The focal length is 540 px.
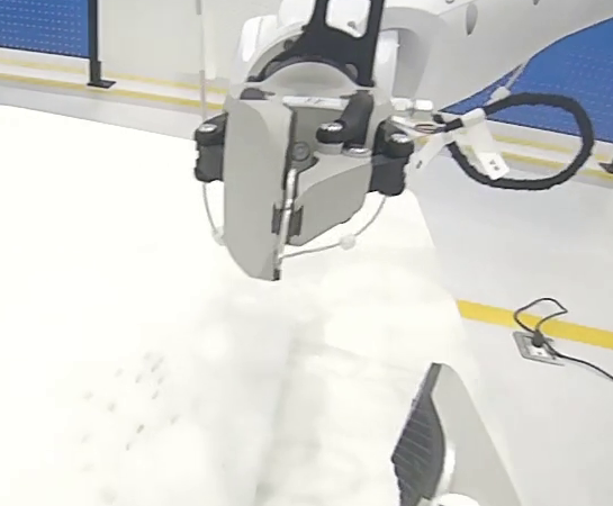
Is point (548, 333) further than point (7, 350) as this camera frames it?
Yes

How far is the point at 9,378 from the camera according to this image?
0.303 m

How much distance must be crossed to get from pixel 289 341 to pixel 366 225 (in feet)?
0.788

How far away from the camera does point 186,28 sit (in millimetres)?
3026

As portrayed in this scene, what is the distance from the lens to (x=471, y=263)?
7.107 feet

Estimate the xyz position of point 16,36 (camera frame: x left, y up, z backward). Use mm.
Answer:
(1645, 1277, -2995)

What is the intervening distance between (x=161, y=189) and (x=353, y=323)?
26.1 cm

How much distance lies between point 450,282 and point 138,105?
1.936 meters

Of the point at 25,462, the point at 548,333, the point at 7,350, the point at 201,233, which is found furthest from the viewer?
the point at 548,333

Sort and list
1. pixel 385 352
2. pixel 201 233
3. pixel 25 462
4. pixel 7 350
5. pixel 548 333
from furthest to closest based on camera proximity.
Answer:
pixel 548 333, pixel 201 233, pixel 385 352, pixel 7 350, pixel 25 462

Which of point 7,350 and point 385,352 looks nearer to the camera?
point 7,350

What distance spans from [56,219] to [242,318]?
20.7 centimetres

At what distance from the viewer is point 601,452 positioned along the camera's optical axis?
4.842 feet

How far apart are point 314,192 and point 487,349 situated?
1625mm

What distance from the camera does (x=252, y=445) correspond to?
1.044 ft

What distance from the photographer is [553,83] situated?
316.2 cm

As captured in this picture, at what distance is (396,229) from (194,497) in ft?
1.422

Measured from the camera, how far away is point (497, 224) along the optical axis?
2496 mm

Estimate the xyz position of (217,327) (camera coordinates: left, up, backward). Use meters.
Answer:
(0.065, -0.056, -0.405)

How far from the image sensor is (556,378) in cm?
170.0

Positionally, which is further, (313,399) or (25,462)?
(313,399)

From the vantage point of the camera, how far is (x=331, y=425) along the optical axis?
35.4cm

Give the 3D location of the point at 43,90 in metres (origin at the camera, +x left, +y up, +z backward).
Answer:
(1.443, 0.930, -2.904)
